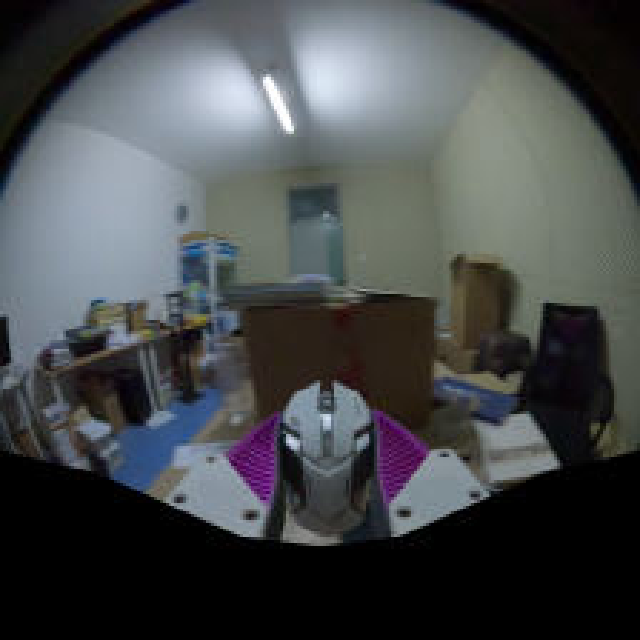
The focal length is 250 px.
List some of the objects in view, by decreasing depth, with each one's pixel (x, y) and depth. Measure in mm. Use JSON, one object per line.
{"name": "wooden desk", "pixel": [144, 347], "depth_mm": 1960}
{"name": "large brown cardboard box", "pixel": [461, 361], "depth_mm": 1931}
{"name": "large brown cardboard box", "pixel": [475, 281], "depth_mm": 1798}
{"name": "black suitcase", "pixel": [135, 404], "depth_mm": 1620}
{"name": "black suitcase", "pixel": [501, 352], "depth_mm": 1416}
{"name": "clear plastic bottle", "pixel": [230, 364], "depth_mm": 586}
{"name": "large brown cardboard box", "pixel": [384, 350], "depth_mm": 502}

